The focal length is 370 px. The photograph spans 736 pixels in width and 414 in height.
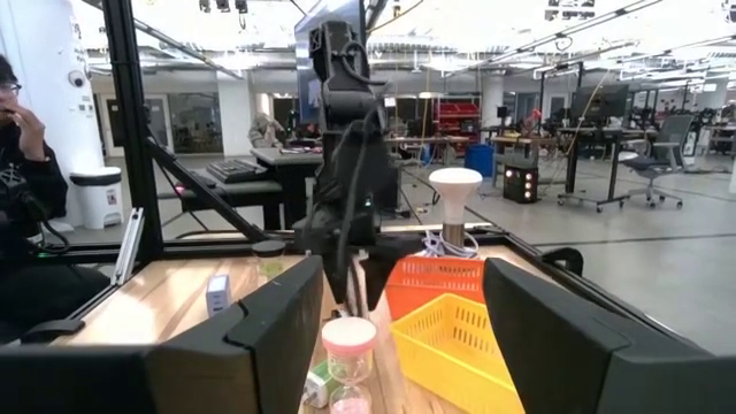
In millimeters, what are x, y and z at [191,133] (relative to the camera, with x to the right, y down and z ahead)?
(-2016, -866, 4229)

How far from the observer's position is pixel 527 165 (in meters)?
4.058

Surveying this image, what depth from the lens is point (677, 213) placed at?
3717 millimetres

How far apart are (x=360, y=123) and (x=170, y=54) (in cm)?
452.8

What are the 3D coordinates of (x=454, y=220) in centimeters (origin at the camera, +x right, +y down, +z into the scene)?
(15.7, 1.8, 68.8)

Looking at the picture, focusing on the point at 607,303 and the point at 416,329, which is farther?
the point at 607,303

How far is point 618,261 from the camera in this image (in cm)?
261.7

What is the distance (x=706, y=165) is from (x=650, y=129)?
3.999 feet

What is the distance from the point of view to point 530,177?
3976 millimetres

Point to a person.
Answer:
(50,181)

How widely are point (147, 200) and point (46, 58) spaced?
3.232 metres

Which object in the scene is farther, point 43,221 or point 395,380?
point 43,221

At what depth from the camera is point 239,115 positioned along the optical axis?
13.943 feet

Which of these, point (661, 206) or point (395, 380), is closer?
point (395, 380)

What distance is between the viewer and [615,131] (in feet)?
12.953

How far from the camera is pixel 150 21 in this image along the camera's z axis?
397.4 centimetres

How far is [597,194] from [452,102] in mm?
1969

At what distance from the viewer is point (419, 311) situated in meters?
0.428
